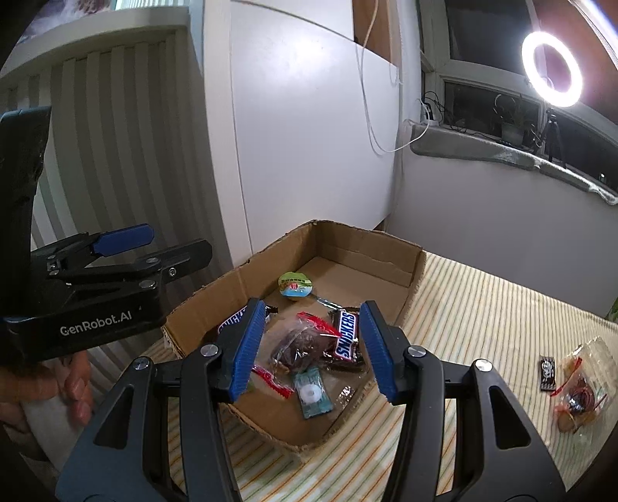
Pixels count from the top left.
Depth reading at the spot at pixel (x=501, y=225)? about 562 millimeters
Find the distance between the spot at pixel (x=414, y=158) and the camera. about 664 millimeters
Let me know the depth of the spot at pixel (x=428, y=193). about 686 millimeters
What depth does the camera see the spot at pixel (x=340, y=348) at? about 194 millimeters
Need depth of the spot at pixel (x=270, y=229) from the camera. about 342 millimeters
distance from camera to the spot at pixel (x=155, y=73)? about 215 millimeters
